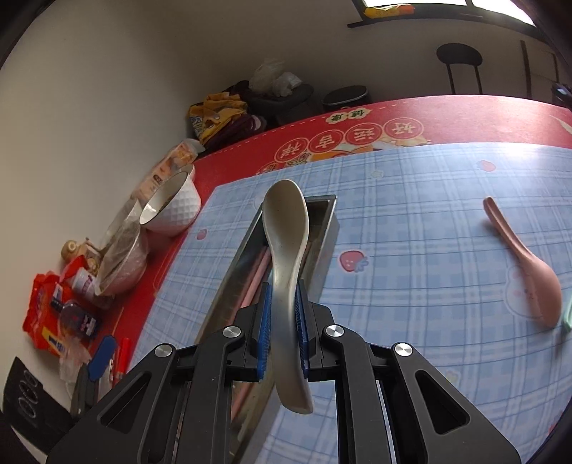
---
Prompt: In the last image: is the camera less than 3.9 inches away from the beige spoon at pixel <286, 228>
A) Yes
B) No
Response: B) No

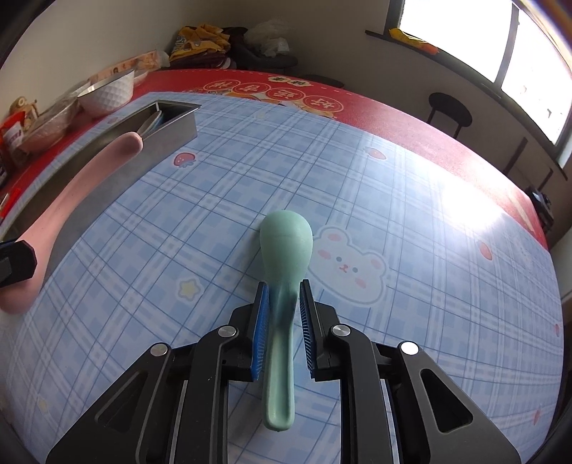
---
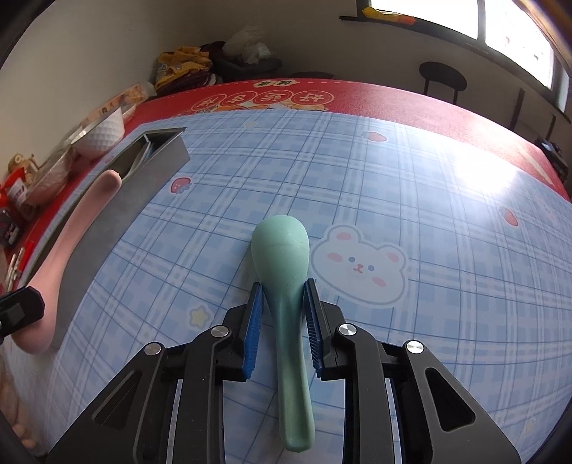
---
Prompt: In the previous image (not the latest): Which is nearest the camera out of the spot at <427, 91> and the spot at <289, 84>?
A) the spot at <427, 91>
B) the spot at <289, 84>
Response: B) the spot at <289, 84>

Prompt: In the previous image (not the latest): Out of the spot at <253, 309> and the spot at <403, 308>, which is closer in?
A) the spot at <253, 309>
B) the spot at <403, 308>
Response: A) the spot at <253, 309>

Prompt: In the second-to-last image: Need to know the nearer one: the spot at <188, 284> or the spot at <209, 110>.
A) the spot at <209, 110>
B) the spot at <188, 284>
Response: B) the spot at <188, 284>

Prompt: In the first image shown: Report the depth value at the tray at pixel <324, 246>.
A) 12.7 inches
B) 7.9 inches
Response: B) 7.9 inches

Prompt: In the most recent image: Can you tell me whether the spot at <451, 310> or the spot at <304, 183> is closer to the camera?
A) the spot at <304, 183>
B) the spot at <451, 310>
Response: B) the spot at <451, 310>

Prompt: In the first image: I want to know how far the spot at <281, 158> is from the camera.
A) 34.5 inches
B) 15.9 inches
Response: B) 15.9 inches

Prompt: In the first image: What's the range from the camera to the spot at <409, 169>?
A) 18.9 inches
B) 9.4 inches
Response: B) 9.4 inches

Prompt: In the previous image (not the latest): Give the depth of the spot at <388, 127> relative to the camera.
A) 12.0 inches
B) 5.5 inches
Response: A) 12.0 inches

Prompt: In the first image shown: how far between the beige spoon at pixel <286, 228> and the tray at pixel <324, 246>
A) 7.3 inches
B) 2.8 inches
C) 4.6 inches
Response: B) 2.8 inches

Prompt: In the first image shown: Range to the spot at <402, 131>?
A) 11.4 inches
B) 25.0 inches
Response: A) 11.4 inches

